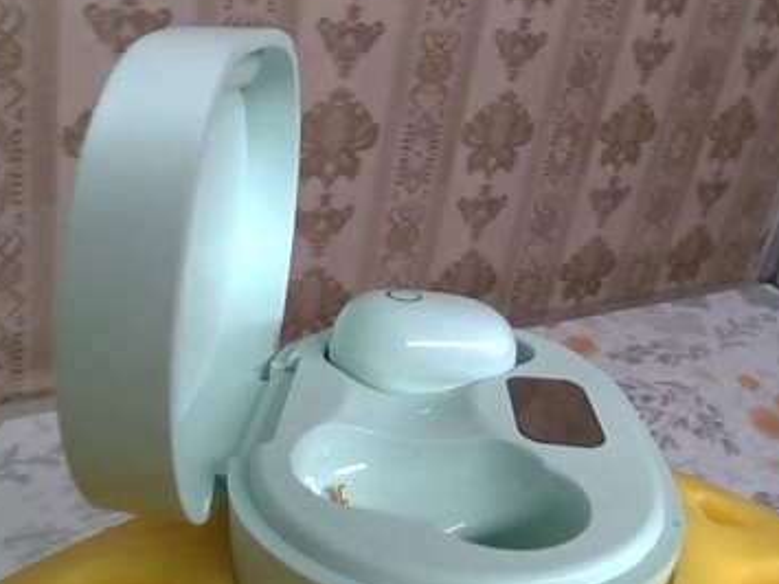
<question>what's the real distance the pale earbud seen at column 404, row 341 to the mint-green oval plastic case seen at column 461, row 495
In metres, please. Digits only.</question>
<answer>0.020</answer>
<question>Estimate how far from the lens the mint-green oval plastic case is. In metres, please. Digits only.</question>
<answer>0.074</answer>
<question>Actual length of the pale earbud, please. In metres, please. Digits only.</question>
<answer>0.020</answer>
